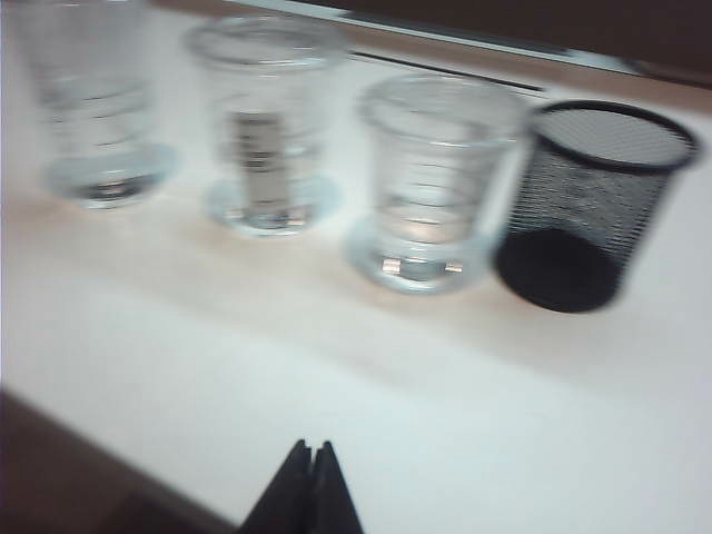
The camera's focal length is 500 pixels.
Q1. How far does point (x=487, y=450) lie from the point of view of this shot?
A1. 22.9 cm.

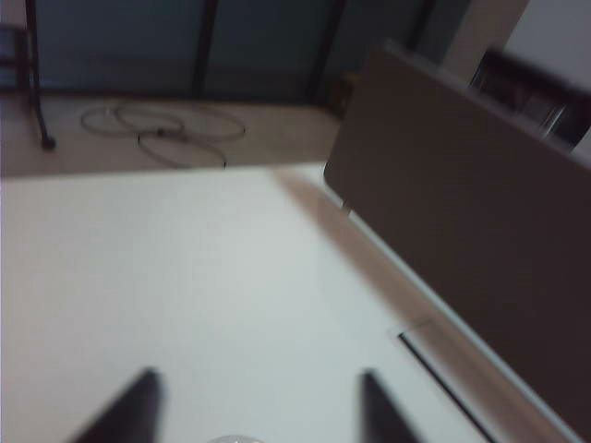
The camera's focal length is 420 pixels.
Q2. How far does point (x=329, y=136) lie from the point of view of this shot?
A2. 334.2 cm.

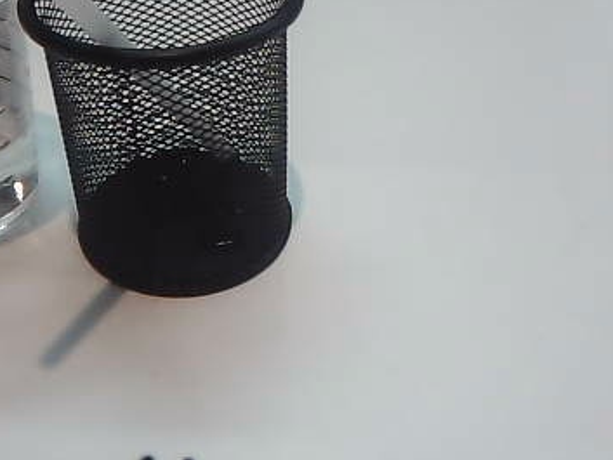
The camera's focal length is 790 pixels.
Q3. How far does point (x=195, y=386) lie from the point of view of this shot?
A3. 25.1 cm.

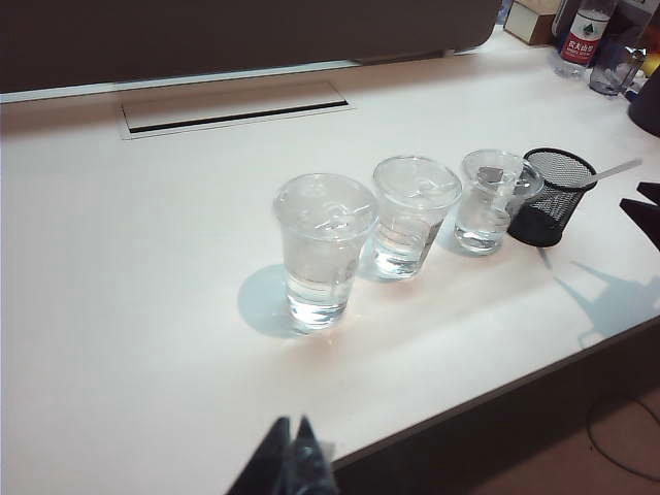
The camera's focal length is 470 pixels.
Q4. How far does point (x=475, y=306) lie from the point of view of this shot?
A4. 54.6 cm.

